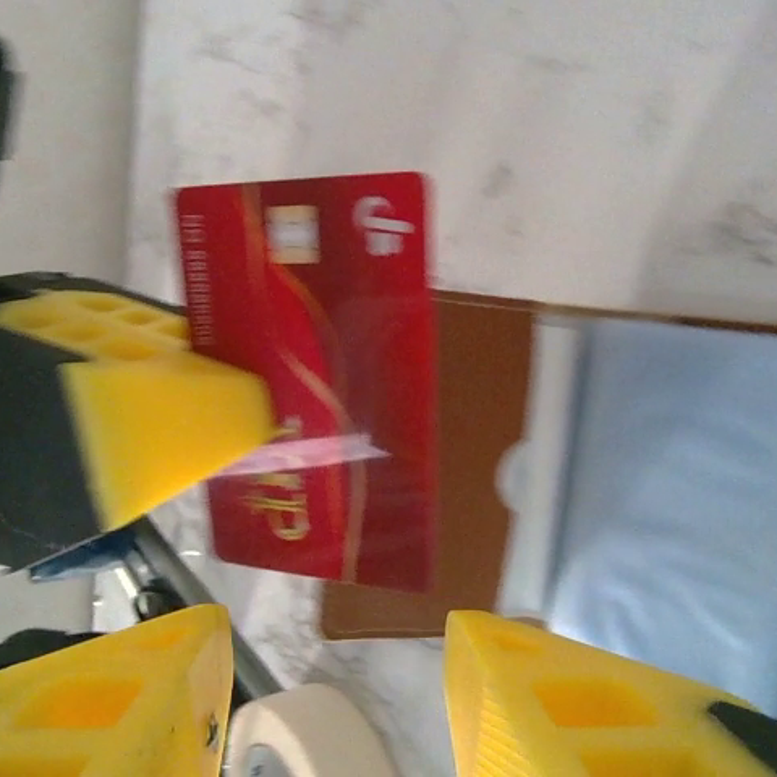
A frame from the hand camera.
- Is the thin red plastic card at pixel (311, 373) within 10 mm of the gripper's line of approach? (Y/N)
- N
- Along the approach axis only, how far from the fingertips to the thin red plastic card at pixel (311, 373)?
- 50 mm
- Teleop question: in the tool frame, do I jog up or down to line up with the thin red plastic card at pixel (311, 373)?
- up
